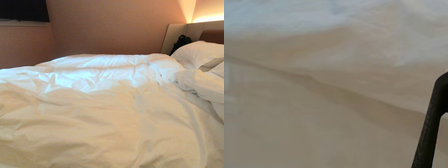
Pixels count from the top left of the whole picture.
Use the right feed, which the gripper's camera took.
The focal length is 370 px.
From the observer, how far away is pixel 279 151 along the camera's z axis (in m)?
0.508

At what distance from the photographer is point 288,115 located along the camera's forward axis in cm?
46.6

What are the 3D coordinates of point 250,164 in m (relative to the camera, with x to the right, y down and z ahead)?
(-0.112, 0.110, 0.546)

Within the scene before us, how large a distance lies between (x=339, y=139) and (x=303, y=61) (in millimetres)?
118

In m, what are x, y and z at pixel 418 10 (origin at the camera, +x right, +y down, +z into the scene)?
(0.070, -0.062, 0.310)

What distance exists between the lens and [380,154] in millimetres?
445

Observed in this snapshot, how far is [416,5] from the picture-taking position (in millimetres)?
313

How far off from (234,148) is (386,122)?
0.752 feet

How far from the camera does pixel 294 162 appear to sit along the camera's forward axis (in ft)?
1.671

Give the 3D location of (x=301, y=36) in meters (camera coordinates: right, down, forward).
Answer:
(-0.030, -0.045, 0.371)

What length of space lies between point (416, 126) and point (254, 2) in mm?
204

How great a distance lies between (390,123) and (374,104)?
0.029 m

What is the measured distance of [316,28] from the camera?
359mm

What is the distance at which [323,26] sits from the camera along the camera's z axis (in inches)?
13.96

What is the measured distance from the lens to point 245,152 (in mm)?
535

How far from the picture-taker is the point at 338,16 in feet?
1.134
